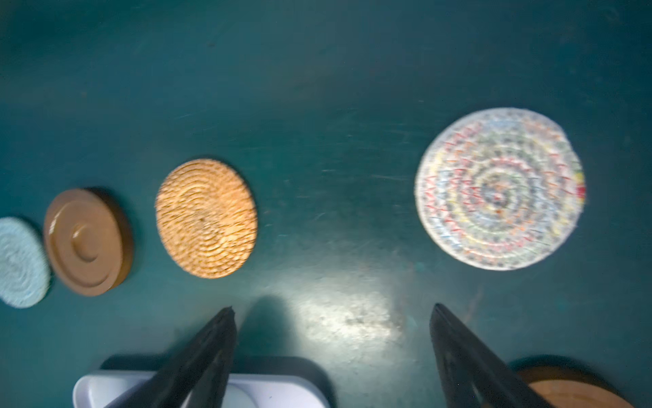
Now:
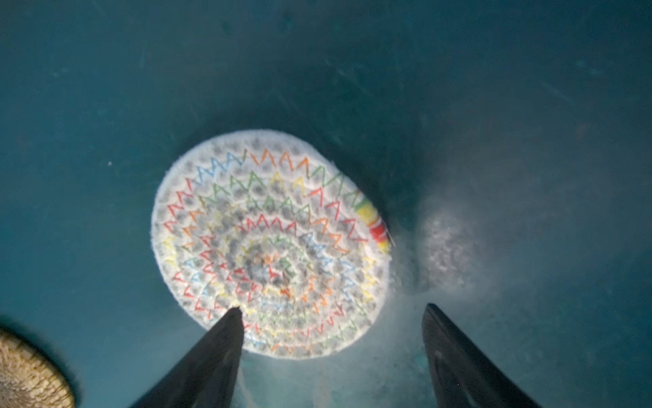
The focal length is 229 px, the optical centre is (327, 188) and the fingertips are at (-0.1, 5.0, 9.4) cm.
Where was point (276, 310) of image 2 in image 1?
[484, 224]
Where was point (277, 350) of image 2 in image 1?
[468, 255]
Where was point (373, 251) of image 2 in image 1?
[573, 202]
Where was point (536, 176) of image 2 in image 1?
out of view
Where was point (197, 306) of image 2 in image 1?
[429, 203]
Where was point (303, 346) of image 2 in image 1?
[489, 257]
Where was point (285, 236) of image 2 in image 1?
[519, 176]
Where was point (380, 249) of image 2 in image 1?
[578, 202]
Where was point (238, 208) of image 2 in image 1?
[499, 149]
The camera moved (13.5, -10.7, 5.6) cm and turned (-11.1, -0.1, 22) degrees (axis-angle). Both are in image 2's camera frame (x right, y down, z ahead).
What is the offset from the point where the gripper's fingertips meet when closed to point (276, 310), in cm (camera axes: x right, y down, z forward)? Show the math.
Same point in image 1: (484, 224)
Lens distortion: small
With the camera's turn undone = (484, 224) rotated by (11.1, 0.1, -22) degrees = (480, 118)
Shift in x = 480 − 276 = 204 px
Pixels from centre = 480 − 327 = 153 px
Depth = (focal length × move right − pixels from centre × move ahead) / shift = (229 × 13.5 − 153 × 5.6) / 204 = (3091.5 − 856.8) / 204 = 2234.7 / 204 = 11.0 cm
Right of the camera ≈ -2.4 cm
Down from the camera ≈ 5.6 cm
From the fingertips = (right, down, depth) − fingertips = (-2.4, 5.6, 11.0) − (-0.1, 5.0, 9.4) = (-2.3, 0.6, 1.6) cm
Between the fingers? maybe
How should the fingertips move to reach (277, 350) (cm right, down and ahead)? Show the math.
Same point in image 1: (468, 255)
Lens distortion: small
With the camera's turn undone = (468, 255) rotated by (11.1, 0.1, -22) degrees = (473, 154)
Shift in x = 473 − 277 = 196 px
Pixels from centre = 473 − 327 = 146 px
Depth = (focal length × move right − pixels from centre × move ahead) / shift = (229 × 13.5 − 146 × 5.6) / 196 = (3091.5 − 817.6) / 196 = 2273.9 / 196 = 11.6 cm
Right of the camera ≈ -2.5 cm
Down from the camera ≈ 7.7 cm
From the fingertips = (right, down, depth) − fingertips = (-2.5, 7.7, 11.6) − (-0.1, 5.0, 9.4) = (-2.4, 2.7, 2.2) cm
Between the fingers? no
